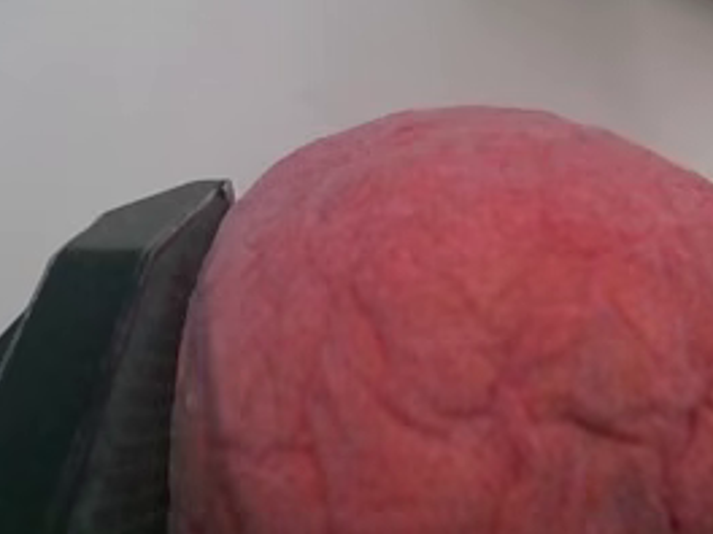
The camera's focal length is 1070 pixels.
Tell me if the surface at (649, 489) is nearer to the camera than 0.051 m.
no
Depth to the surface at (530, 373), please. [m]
0.064 m
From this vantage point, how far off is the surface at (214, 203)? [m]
0.089 m
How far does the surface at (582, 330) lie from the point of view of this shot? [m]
0.065 m
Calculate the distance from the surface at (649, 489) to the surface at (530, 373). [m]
0.010 m
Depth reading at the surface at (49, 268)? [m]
0.074 m
